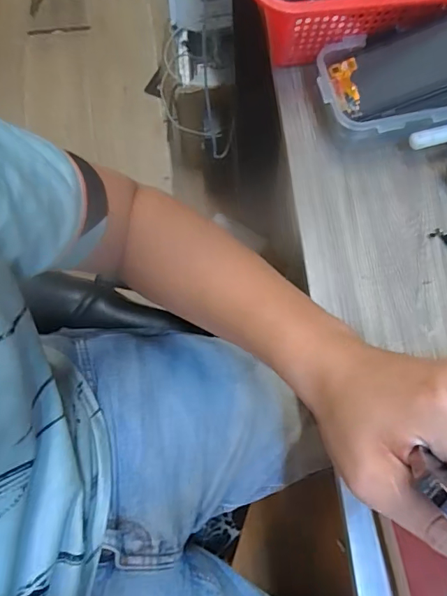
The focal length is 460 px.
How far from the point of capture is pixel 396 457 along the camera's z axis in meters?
0.22

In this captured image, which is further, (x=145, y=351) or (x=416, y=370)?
(x=145, y=351)

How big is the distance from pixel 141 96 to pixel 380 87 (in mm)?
1092

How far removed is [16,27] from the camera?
56.28 inches

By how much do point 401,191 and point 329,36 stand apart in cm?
15.9

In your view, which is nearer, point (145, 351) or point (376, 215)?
point (376, 215)

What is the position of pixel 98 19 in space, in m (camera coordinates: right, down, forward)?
(-0.382, -0.861, 1.391)

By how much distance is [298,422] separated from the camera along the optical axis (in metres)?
0.52

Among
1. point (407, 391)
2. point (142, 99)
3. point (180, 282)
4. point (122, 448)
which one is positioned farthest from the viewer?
point (142, 99)

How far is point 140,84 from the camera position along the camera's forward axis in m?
1.32

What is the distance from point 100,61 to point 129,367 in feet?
3.92

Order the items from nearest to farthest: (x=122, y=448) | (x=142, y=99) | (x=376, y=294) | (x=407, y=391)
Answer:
1. (x=407, y=391)
2. (x=376, y=294)
3. (x=122, y=448)
4. (x=142, y=99)

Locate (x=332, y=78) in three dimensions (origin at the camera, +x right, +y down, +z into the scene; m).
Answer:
(0.100, -0.200, 0.391)

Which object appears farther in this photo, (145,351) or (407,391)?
(145,351)

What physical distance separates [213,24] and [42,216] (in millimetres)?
917

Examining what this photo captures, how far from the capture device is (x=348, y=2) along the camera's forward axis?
1.144 feet

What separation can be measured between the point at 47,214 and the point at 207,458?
0.973 ft

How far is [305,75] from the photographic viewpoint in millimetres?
441

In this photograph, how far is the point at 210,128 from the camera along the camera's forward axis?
957 mm

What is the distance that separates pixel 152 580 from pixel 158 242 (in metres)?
0.32

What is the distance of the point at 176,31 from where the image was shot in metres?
0.98

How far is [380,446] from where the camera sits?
0.722 ft

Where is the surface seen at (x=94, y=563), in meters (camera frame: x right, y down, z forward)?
(-0.102, 0.213, 0.415)
